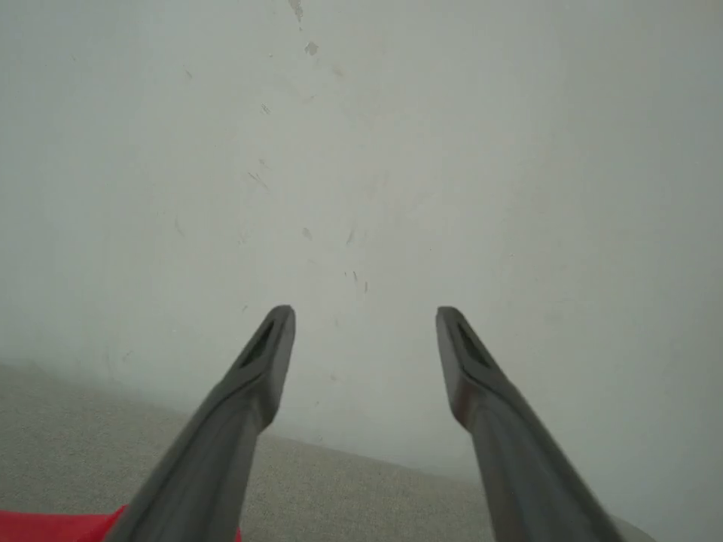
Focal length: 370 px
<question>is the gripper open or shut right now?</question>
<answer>the gripper is open, with a gap between its two fingers.</answer>
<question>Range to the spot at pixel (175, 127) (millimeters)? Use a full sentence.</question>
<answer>In camera coordinates, the spot at pixel (175, 127) has a depth of 511mm.</answer>
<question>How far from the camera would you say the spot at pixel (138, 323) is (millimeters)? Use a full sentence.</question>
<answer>The distance between the lens and the spot at pixel (138, 323) is 590mm.</answer>
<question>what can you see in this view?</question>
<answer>there's a scuffed pale wall, a speckled greyish surface, two dark grey gripper fingers and part of something red at the bottom left.</answer>
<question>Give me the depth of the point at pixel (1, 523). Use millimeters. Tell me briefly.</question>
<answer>The depth at the point at pixel (1, 523) is 263mm.</answer>
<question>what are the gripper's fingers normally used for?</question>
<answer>they're used for grasping and holding things.</answer>
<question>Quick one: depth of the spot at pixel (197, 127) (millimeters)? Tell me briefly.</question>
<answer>The spot at pixel (197, 127) sits 506mm from the camera.</answer>
